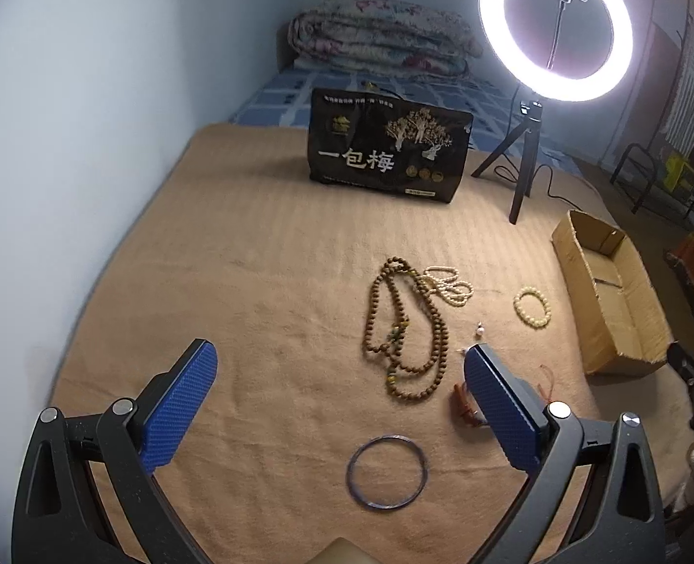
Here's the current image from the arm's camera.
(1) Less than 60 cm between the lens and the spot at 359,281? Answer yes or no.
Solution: Yes
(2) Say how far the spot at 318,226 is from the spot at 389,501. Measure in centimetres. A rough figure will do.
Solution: 33 cm
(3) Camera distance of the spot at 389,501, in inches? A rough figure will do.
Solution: 8 in
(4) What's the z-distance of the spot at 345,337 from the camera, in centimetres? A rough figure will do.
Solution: 30 cm
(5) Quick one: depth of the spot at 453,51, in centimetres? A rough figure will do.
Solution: 84 cm
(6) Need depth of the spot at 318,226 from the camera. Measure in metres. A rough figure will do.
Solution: 0.40 m
